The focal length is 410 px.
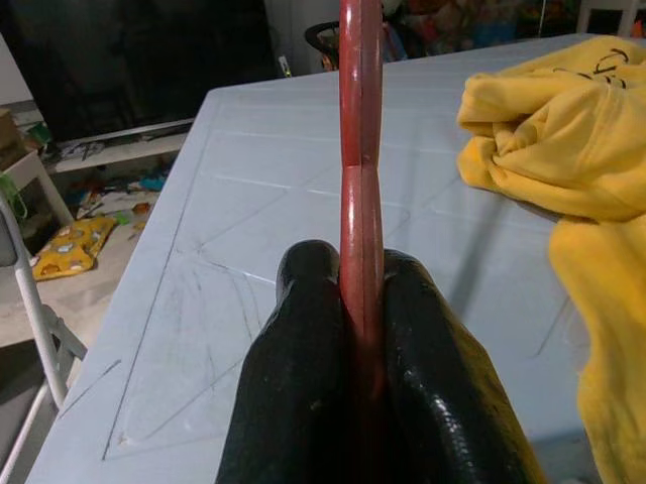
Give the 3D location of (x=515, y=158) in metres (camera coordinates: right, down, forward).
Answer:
(0.120, -0.053, 0.260)

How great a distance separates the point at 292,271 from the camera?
0.08m

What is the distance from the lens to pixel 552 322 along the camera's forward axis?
196 millimetres

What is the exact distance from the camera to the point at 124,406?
190mm

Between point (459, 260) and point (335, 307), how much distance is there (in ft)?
0.63

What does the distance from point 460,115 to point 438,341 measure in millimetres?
272

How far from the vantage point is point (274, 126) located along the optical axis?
0.54 metres

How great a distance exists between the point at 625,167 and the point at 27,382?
32.35 inches

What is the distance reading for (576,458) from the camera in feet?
0.53

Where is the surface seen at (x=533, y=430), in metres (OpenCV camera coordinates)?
(0.078, 0.071, 0.154)

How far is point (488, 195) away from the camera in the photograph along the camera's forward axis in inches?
12.00

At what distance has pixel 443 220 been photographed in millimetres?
284

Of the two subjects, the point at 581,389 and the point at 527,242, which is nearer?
the point at 581,389

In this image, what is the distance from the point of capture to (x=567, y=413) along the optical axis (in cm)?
15.8

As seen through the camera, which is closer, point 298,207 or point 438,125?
point 298,207

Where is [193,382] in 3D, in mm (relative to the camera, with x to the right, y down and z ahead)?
(-64, 67, 195)

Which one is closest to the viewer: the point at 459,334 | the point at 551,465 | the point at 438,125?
the point at 459,334

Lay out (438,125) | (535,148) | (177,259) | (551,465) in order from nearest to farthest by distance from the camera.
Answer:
(551,465) → (535,148) → (177,259) → (438,125)

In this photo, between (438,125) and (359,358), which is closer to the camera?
(359,358)

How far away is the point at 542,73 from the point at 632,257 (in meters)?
0.13

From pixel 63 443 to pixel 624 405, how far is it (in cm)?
23.0

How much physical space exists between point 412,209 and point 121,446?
8.91 inches

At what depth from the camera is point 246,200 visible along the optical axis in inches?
14.06
